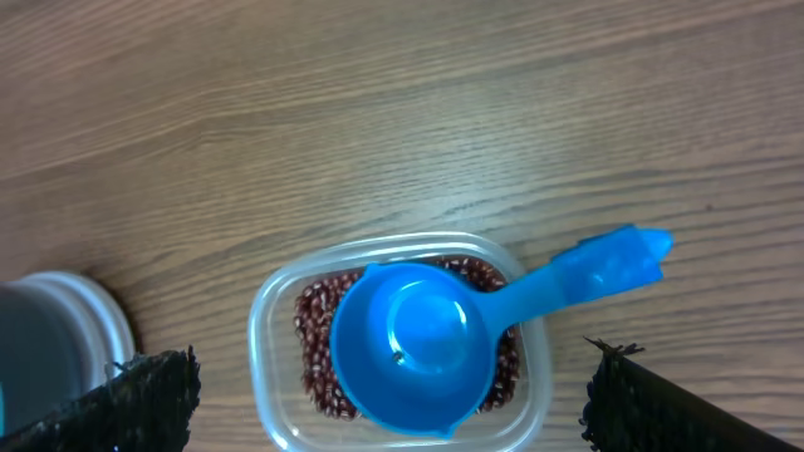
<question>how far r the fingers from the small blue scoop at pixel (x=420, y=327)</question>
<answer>around 13.9 centimeters</answer>
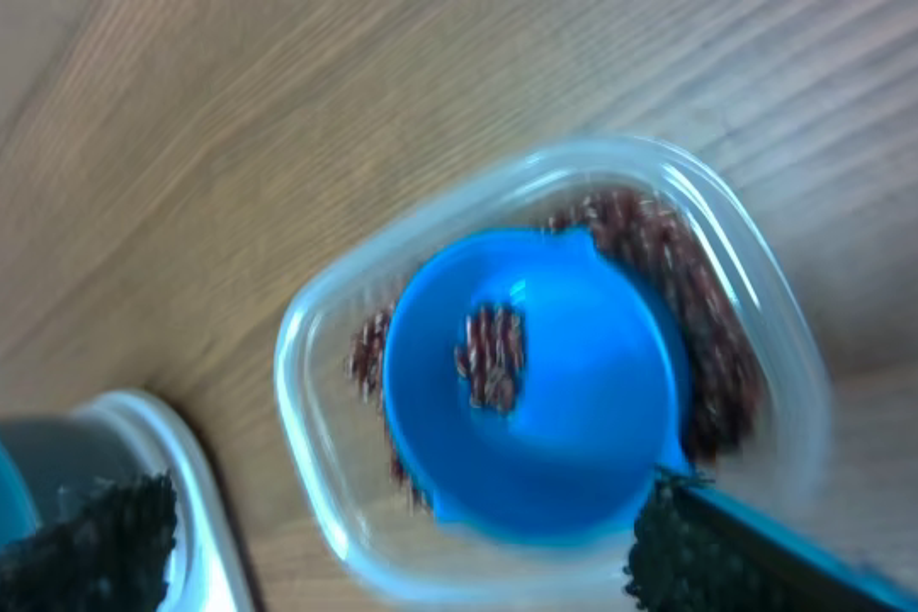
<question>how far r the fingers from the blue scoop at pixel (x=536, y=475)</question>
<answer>around 9.9 centimeters</answer>
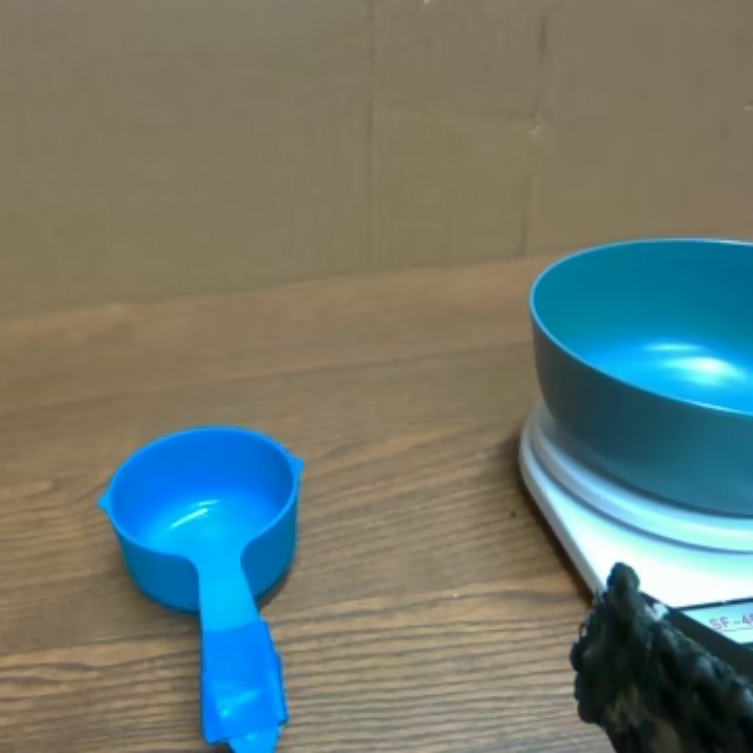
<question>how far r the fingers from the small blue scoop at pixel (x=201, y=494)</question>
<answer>around 26.1 centimeters</answer>
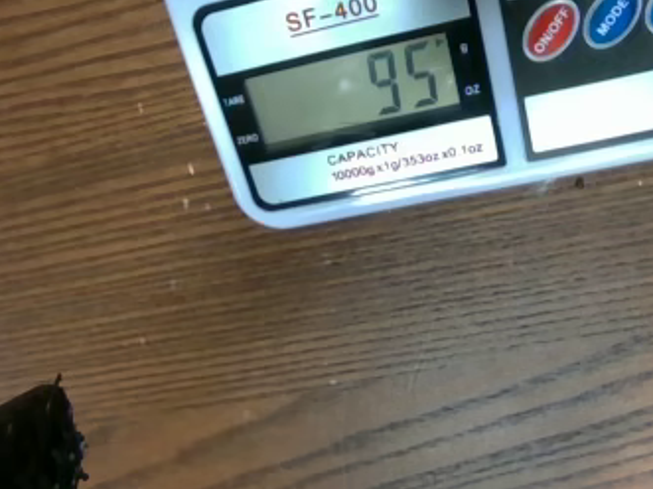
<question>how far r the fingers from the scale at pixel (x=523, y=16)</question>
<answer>around 10.0 centimeters</answer>
